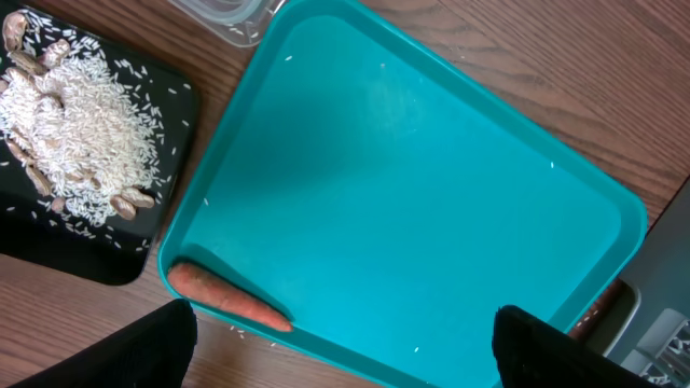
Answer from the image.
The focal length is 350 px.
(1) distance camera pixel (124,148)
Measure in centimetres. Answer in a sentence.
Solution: The distance from the camera to pixel (124,148) comes out to 28.8 cm.
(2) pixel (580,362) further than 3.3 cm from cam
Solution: yes
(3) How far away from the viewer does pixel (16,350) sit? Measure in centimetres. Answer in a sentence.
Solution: The camera is separated from pixel (16,350) by 34.1 cm.
